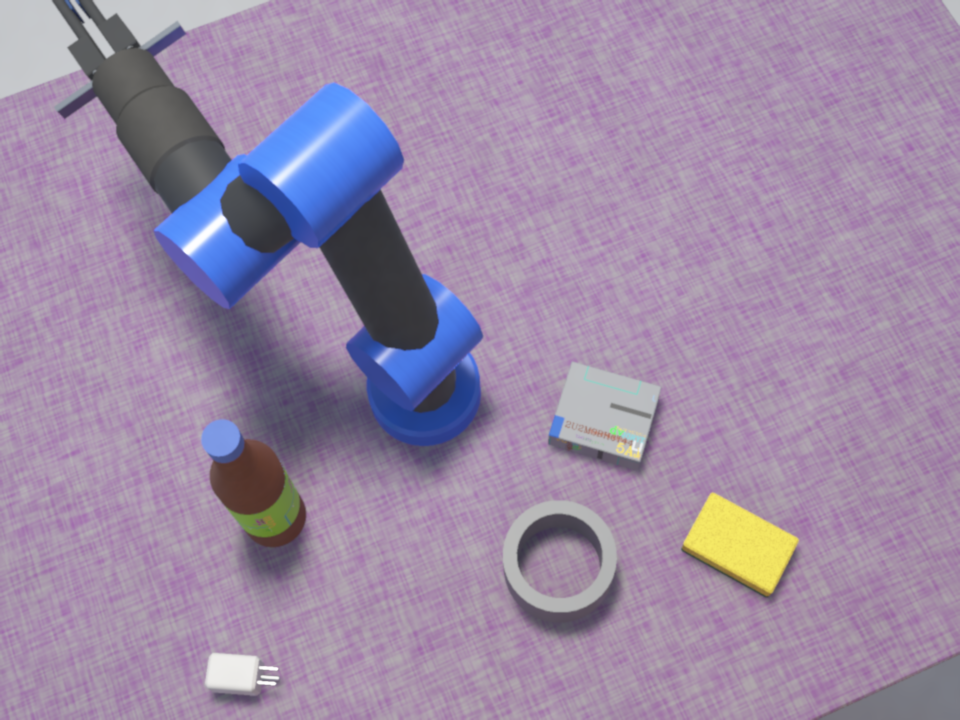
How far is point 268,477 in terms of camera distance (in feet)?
3.493

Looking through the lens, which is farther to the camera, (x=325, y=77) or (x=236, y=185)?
(x=325, y=77)

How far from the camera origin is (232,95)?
4.550 feet

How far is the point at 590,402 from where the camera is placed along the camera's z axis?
121.1 centimetres

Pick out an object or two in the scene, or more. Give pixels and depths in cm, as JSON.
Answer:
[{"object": "box", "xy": [604, 415], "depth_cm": 120.5}, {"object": "sponge", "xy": [740, 545], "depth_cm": 116.0}]

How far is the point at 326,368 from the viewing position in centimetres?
126.4

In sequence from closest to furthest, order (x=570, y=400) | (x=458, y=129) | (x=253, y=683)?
(x=253, y=683)
(x=570, y=400)
(x=458, y=129)

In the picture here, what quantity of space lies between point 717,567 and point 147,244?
65.4 centimetres

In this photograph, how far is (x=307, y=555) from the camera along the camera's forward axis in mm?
1195

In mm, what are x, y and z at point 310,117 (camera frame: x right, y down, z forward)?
(-120, -172, 914)

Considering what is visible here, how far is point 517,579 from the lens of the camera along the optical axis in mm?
1131

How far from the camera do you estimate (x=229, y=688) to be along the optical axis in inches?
44.16

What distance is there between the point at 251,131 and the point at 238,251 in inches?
17.21

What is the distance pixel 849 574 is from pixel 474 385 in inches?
15.11

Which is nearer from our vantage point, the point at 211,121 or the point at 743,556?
the point at 743,556

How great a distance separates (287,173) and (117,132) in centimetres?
21.7

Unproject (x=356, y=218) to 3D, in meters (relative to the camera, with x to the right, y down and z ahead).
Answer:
(-0.091, -0.104, 0.951)

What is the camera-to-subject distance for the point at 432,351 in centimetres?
109.3
